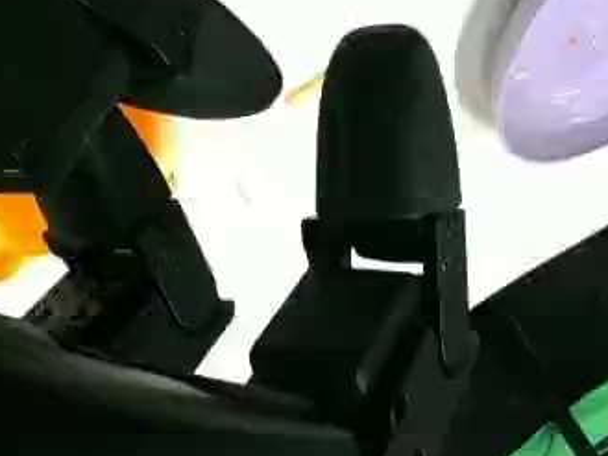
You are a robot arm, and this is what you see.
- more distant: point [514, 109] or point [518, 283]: Point [518, 283].
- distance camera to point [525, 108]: 14.0 in.
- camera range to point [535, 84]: 13.8 in.
